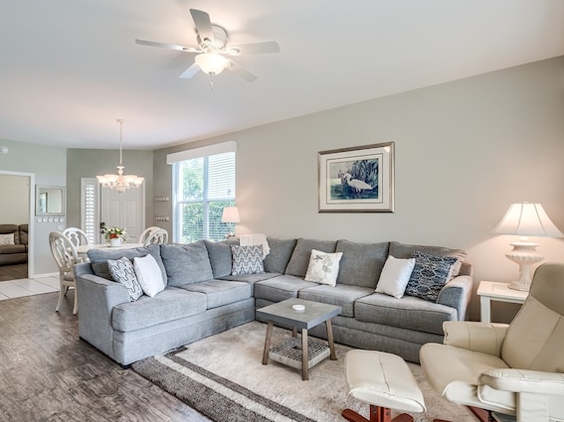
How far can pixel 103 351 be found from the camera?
2.90 metres

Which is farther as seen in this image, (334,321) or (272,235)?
(272,235)

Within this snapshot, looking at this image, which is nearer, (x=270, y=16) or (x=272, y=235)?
(x=270, y=16)

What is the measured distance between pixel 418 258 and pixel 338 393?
5.18ft

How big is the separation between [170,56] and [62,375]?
9.05ft

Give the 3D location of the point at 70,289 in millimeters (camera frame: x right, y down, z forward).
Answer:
(-3578, 1332, 5522)

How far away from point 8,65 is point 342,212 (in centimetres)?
379

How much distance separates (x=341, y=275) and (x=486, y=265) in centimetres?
148

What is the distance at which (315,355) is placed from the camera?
267cm

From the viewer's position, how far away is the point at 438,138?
352 centimetres

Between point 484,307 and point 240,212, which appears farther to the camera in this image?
point 240,212

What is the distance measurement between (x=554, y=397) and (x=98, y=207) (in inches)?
302

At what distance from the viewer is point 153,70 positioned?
10.3ft

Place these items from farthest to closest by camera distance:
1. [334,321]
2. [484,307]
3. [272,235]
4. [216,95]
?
[272,235]
[216,95]
[334,321]
[484,307]

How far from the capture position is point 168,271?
3.63 metres

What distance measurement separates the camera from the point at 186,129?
5.44m

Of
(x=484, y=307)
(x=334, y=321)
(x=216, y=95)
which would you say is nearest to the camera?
(x=484, y=307)

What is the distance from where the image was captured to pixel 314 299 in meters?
3.31

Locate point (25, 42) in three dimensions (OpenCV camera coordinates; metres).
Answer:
(-2.05, -1.35, 2.65)

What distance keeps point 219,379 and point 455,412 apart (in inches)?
64.4

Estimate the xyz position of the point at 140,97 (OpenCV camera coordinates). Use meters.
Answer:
(-1.67, -1.34, 3.89)

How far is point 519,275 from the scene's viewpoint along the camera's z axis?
285cm

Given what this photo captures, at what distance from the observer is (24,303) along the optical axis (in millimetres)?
4664
